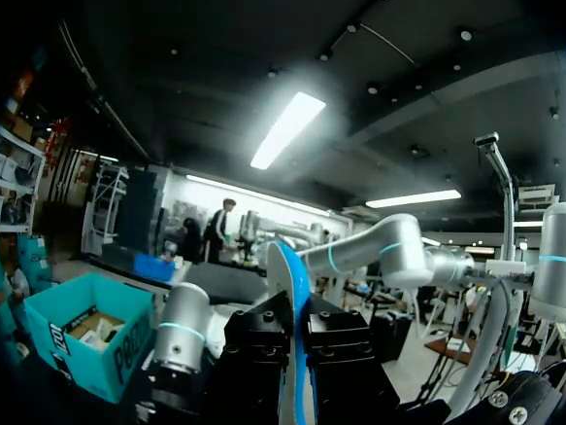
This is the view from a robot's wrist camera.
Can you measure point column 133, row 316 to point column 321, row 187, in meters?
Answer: approx. 5.006 meters
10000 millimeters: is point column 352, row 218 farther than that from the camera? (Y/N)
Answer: N
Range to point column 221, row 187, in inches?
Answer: approx. 191.7 inches
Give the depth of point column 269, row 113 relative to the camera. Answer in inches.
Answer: approx. 108.2 inches
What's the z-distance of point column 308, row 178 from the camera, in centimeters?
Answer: approx. 465.4 centimeters
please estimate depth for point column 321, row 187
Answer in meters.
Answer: approx. 5.120 meters
